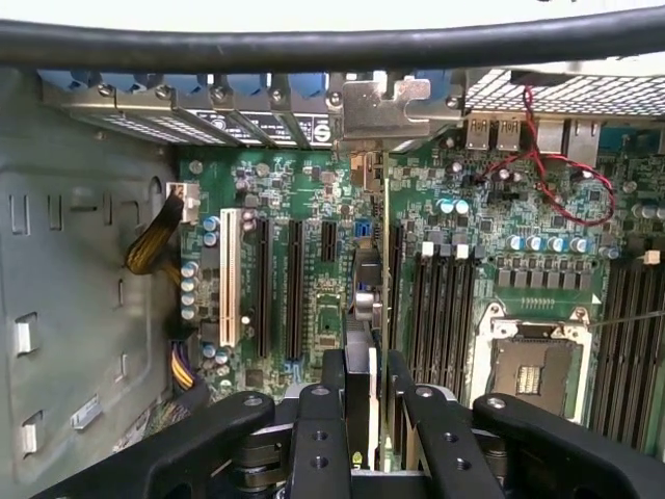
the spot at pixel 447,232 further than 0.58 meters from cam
Nope.
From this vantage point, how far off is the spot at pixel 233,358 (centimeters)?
Its depth is about 26.9 centimeters.
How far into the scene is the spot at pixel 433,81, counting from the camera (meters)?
Around 0.128 meters.
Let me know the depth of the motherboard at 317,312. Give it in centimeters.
Around 26.5 centimeters.
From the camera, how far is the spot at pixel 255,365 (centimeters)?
Depth: 26.9 centimeters.
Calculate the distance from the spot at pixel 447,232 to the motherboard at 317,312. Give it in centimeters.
Around 9.7 centimeters.
